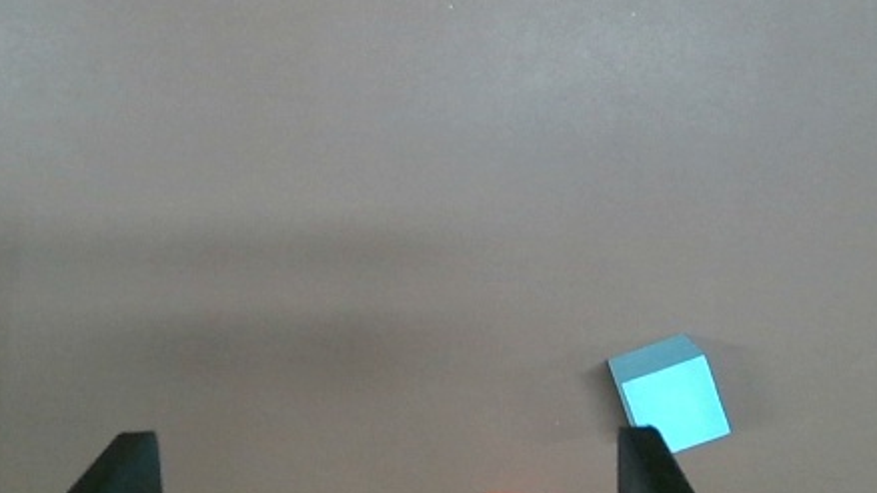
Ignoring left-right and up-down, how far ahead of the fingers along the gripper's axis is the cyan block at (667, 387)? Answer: About 35.6 cm, forward only.
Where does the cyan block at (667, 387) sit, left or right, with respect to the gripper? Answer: I'm going with right.
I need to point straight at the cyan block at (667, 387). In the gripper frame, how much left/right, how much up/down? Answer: Go 17.0 cm right and 14.3 cm down.
